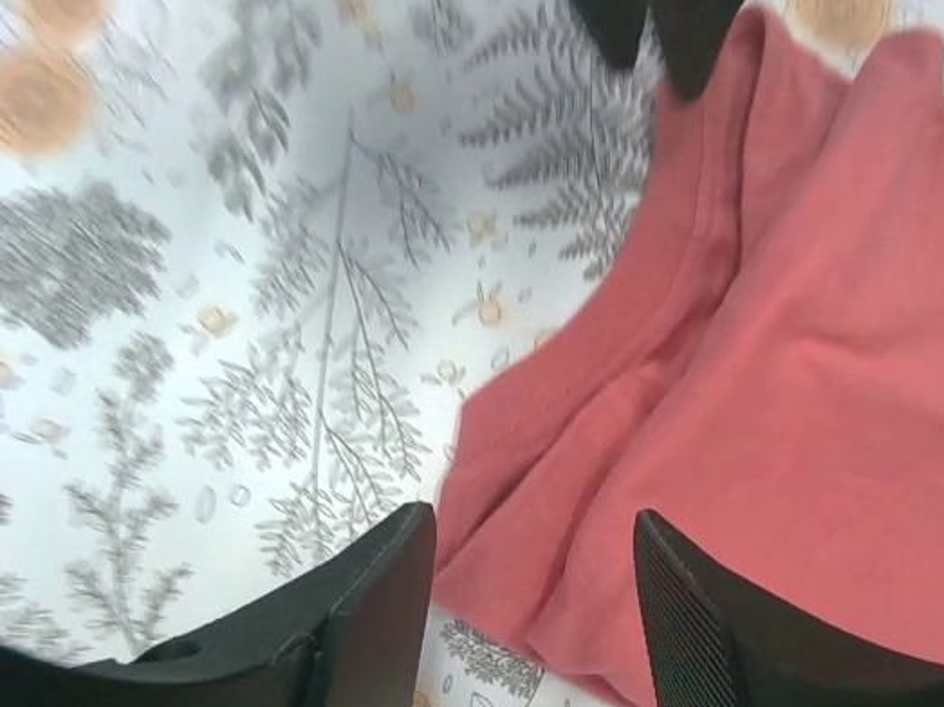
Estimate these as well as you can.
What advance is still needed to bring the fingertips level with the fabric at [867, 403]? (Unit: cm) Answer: ~7.3cm.
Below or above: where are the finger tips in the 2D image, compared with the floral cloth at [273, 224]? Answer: Below.
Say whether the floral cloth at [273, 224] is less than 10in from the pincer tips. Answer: Yes.
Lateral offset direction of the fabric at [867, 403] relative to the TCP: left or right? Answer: Right.
